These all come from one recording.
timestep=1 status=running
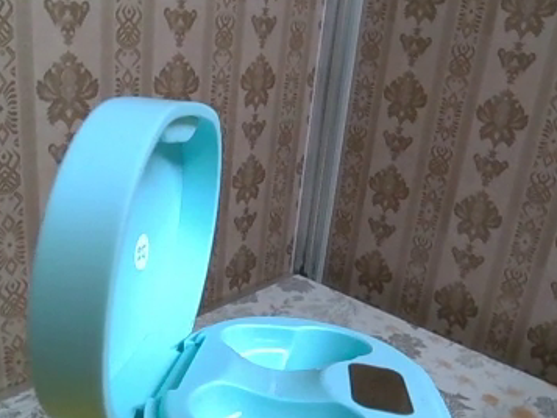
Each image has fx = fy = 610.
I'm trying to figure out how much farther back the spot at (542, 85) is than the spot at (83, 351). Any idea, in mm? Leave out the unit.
685
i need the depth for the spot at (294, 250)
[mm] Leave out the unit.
1006
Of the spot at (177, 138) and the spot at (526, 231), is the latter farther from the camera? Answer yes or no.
Yes
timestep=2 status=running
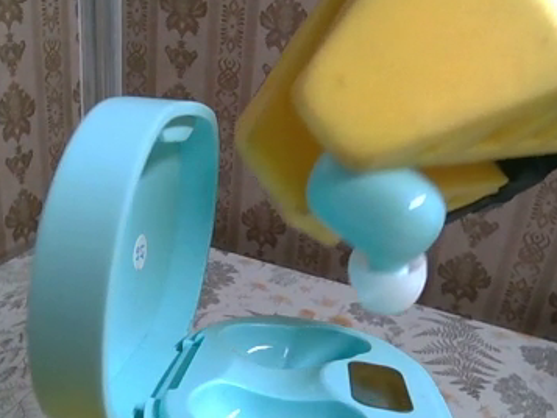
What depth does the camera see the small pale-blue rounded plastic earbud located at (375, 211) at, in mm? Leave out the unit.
84
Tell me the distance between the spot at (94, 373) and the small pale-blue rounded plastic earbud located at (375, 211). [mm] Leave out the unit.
43
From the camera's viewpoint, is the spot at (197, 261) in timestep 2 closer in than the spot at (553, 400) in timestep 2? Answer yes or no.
Yes
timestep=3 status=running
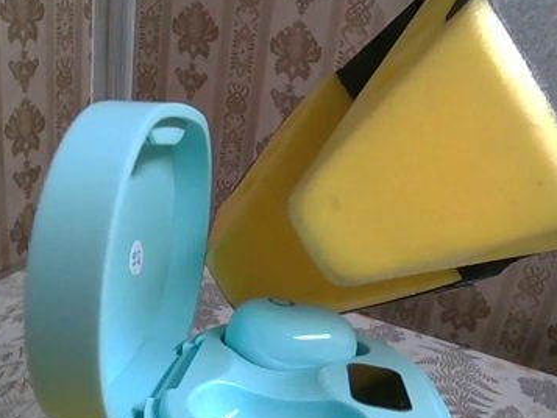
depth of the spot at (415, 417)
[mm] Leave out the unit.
73
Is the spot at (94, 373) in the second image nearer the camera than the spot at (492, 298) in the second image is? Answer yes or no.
Yes
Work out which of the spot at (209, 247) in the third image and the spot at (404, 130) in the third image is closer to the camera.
spot at (404, 130) in the third image
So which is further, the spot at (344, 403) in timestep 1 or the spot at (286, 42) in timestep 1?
spot at (286, 42) in timestep 1
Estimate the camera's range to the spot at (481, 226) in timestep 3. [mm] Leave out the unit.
81
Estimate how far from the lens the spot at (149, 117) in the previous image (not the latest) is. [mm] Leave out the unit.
68
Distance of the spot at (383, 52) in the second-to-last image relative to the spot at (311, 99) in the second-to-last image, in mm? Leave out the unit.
11
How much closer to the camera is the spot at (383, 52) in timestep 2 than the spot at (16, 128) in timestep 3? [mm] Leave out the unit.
665
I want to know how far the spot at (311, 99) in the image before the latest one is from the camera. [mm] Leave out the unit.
82
